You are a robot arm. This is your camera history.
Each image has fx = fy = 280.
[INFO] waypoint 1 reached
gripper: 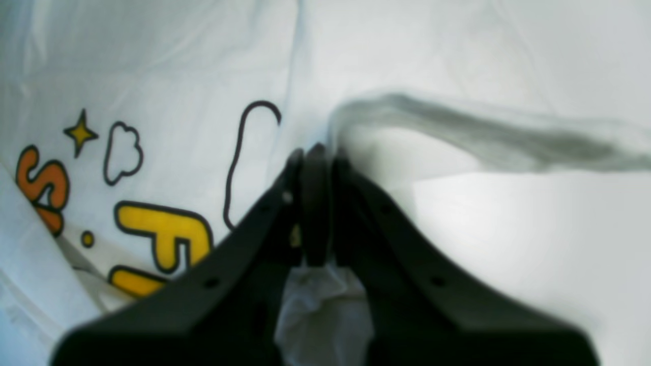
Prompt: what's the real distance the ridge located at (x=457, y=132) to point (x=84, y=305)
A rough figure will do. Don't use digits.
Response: two hundred twenty-five millimetres

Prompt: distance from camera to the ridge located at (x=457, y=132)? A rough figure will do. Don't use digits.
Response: one hundred fifteen millimetres

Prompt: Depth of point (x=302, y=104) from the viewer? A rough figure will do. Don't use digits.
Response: one hundred thirty-four millimetres

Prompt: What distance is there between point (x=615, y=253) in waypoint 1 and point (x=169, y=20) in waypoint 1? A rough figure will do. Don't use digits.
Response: two hundred fifty-five millimetres

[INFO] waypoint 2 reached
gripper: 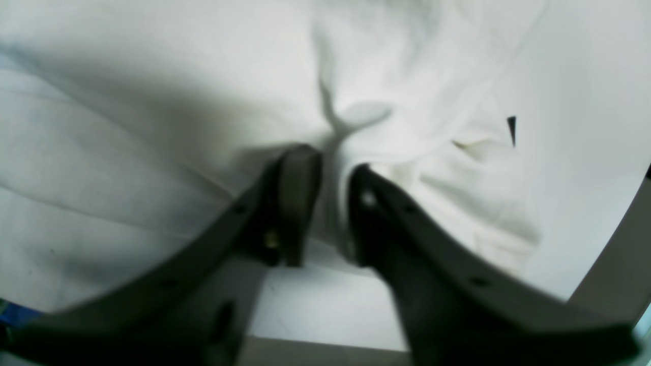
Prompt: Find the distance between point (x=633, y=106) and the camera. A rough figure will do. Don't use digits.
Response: one hundred ninety-four millimetres

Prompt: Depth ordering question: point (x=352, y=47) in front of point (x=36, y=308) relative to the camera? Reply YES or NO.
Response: YES

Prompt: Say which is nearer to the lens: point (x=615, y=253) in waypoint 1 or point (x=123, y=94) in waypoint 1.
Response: point (x=615, y=253) in waypoint 1

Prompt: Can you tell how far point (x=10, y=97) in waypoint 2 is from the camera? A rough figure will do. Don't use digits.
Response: one hundred fifteen millimetres

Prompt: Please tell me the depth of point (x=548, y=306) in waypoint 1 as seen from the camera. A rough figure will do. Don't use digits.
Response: one hundred fifteen millimetres

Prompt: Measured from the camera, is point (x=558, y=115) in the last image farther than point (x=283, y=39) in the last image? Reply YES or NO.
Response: YES

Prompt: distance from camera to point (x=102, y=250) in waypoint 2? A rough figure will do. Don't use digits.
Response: one hundred forty-nine millimetres

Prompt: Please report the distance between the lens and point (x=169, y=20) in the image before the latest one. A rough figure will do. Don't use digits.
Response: one hundred seventy-one millimetres

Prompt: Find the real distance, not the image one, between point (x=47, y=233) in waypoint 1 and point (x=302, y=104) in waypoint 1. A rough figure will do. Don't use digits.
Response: one hundred ninety-seven millimetres

